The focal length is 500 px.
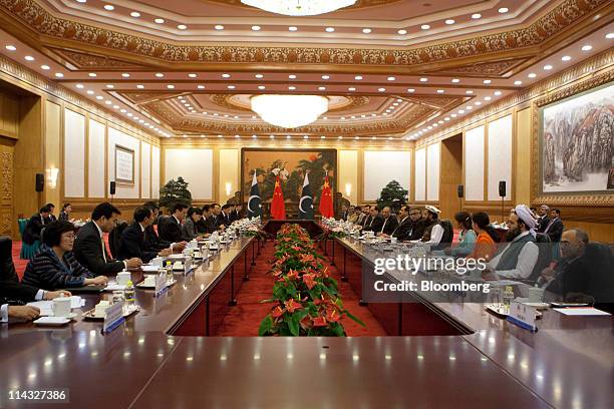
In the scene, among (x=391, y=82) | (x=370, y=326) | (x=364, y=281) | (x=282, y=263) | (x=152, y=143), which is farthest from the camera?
(x=152, y=143)

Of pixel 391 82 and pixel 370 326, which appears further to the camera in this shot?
pixel 391 82

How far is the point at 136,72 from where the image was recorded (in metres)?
9.48

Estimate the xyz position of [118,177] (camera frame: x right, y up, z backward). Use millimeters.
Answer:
(-5518, 780, -14719)

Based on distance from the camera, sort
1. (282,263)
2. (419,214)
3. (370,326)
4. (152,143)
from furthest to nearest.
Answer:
(152,143) > (419,214) > (370,326) > (282,263)

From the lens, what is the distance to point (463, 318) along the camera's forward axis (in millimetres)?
2289

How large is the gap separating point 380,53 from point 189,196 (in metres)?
10.2

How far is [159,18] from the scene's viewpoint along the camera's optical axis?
26.8 feet

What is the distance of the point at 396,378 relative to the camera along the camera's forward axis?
149 cm

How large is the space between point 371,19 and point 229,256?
529 centimetres

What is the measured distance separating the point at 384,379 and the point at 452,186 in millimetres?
15482

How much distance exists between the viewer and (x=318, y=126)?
704 inches

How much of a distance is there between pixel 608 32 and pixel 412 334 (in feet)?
20.8

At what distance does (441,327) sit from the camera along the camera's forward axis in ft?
8.07

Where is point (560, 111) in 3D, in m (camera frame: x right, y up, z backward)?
(4.84, 1.77, -9.59)

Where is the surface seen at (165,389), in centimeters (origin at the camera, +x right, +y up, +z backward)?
(-39, -51, -138)

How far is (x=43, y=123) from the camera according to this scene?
10320mm

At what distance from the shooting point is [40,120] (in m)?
10.2

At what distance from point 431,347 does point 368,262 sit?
302cm

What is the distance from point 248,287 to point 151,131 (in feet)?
40.9

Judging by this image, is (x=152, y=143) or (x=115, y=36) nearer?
(x=115, y=36)

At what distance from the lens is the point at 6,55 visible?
28.2 feet

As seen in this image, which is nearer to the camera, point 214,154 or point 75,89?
point 75,89
